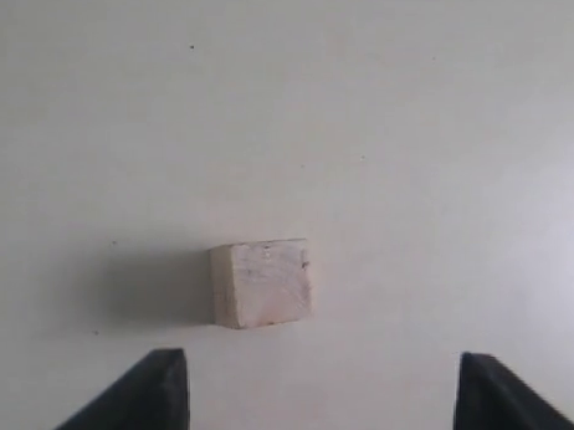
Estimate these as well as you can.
<question>distance gripper fingertips→the tiny pale wooden cube @ (260, 279)?
A. 16.8 cm
B. 35.9 cm</question>
<answer>A. 16.8 cm</answer>
